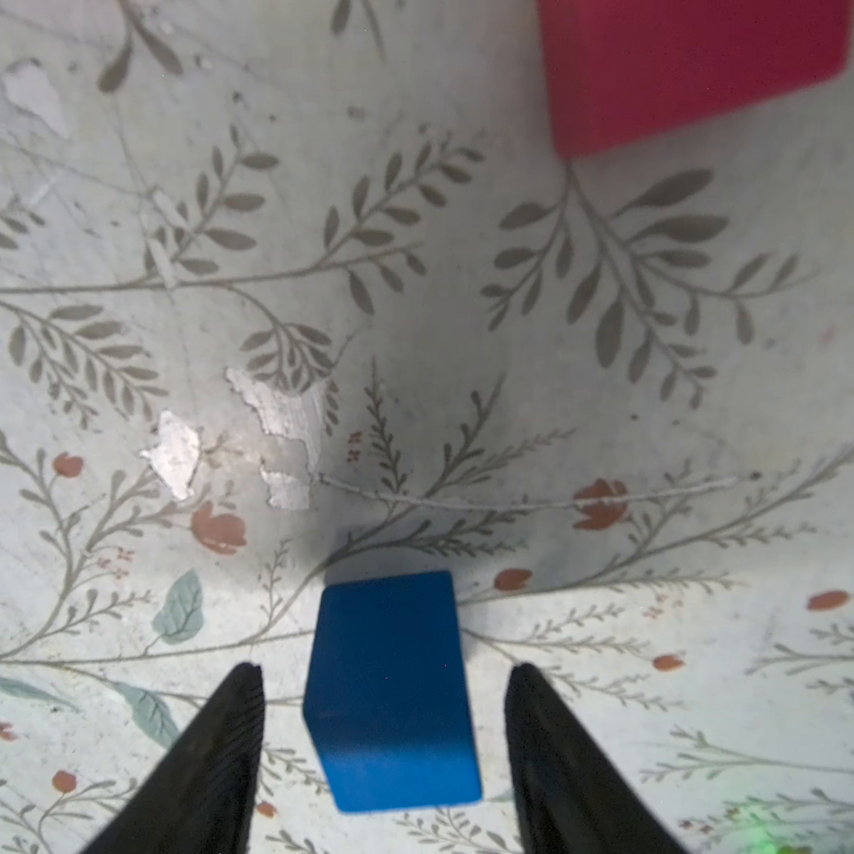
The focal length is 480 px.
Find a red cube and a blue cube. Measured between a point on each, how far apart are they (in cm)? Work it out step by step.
Red cube: at (650, 63), depth ≈ 5.6 cm
Blue cube: at (384, 709), depth ≈ 8.4 cm
Offset in the image plane ≈ 9.2 cm
Depth offset = 8.4 - 5.6 = 2.8 cm
Distance = √(offset in the image plane² + depth offset²) = √(9.2² + 2.8²) = 9.6 cm
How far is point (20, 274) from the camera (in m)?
0.08
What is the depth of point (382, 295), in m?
0.08
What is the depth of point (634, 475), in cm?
9.6
